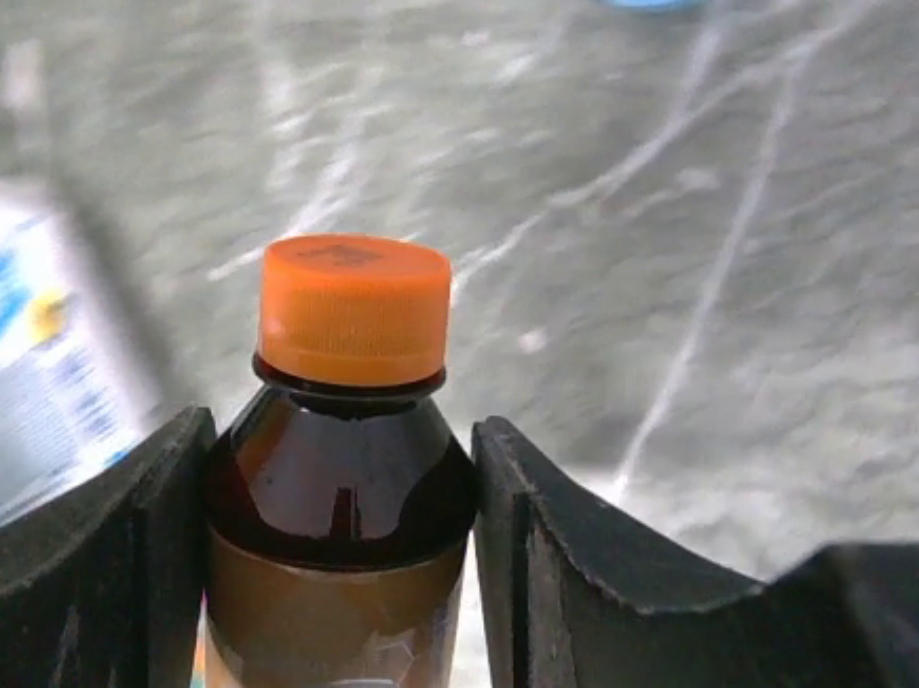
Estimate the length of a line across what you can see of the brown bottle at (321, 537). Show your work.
Real size ≈ 3.9 cm
Endpoints: (209, 535), (464, 540)
Apparent size = √((464 − 209)² + (540 − 535)²) = 255 px
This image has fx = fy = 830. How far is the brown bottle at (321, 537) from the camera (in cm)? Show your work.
Distance from the camera = focal length × real size / apparent size = 830 × 3.9 / 255 = 12.7 cm
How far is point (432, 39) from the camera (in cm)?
20.4
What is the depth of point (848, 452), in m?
0.183
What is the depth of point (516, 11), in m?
0.195
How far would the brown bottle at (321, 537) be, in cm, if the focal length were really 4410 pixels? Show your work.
Distance from the camera = focal length × real size / apparent size = 4410 × 3.9 / 255 = 67.4 cm
